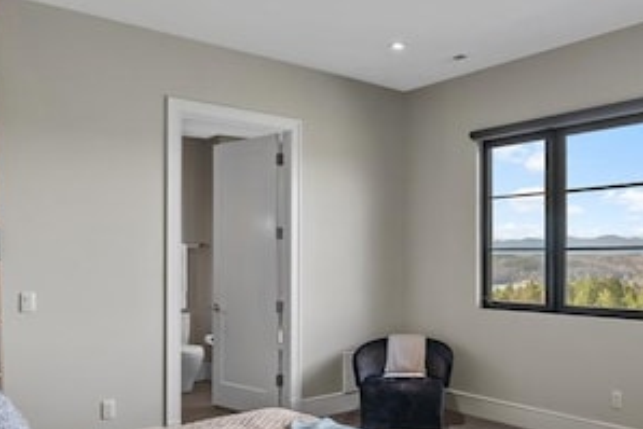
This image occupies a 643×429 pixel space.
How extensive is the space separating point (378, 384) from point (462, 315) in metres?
0.98

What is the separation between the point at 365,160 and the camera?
17.8 ft

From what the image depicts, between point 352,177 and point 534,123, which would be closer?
point 534,123

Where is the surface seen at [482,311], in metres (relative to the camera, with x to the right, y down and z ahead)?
(1.30, 0.78, 4.87)

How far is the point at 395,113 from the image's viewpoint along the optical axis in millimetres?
5654

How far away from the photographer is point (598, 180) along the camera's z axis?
4.21m

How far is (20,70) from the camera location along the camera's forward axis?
13.1 ft

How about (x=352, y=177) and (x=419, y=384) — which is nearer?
(x=419, y=384)

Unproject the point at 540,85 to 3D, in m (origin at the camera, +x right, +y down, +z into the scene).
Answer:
(1.64, -0.96, 4.53)

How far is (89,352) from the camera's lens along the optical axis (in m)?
4.09

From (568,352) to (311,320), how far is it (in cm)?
199

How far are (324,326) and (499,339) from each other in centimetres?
140

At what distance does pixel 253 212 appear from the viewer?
530 cm

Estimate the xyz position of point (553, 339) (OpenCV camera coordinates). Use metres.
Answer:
(1.69, 0.91, 4.30)

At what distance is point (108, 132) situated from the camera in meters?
4.26

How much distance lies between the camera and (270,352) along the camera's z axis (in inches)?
197

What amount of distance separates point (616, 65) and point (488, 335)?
2.21 m

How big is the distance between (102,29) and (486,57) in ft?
8.60

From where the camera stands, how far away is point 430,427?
4.43 meters

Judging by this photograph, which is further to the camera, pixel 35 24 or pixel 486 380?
pixel 486 380

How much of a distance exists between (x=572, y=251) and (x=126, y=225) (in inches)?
121
